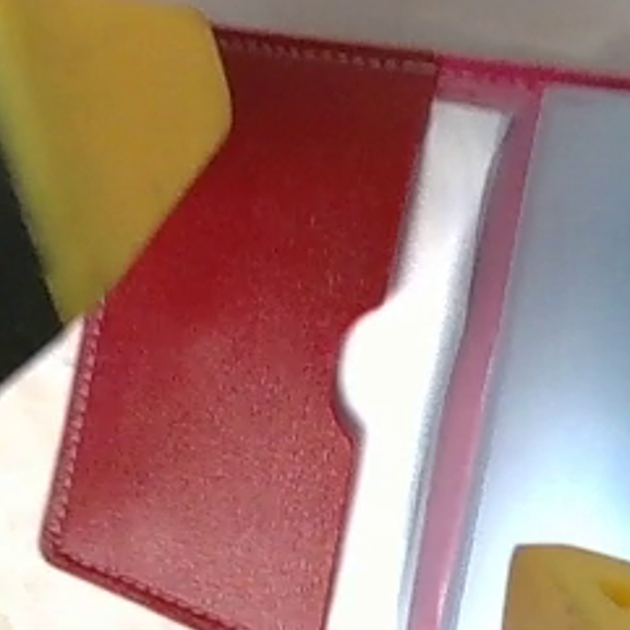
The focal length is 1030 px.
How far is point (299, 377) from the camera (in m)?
0.175
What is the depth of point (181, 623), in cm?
19.6
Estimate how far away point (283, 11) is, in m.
0.186
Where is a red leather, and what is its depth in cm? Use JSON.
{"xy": [210, 450], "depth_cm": 17.9}
